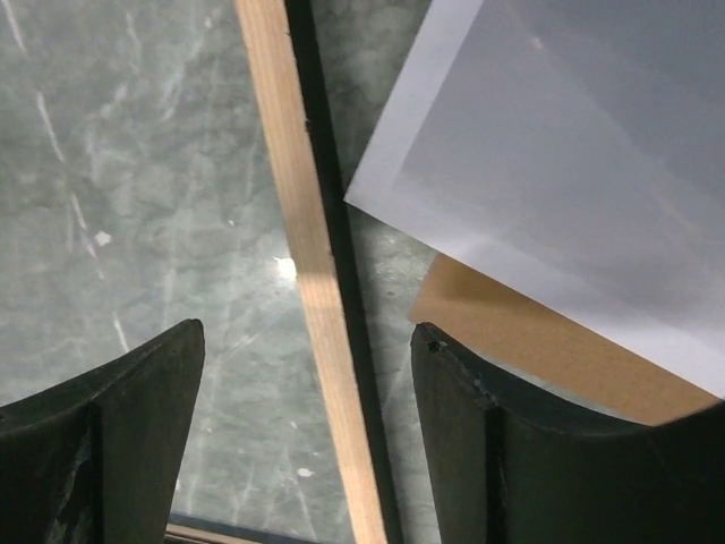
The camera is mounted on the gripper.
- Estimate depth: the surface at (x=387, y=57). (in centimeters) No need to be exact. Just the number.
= 15
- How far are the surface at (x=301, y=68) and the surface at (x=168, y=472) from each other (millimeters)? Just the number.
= 113
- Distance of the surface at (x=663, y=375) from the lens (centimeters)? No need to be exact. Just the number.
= 16
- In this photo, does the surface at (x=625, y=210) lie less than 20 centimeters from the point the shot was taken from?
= Yep
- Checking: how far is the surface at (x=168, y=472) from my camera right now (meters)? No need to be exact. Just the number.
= 0.11
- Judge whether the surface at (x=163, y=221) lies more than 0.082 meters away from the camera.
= Yep
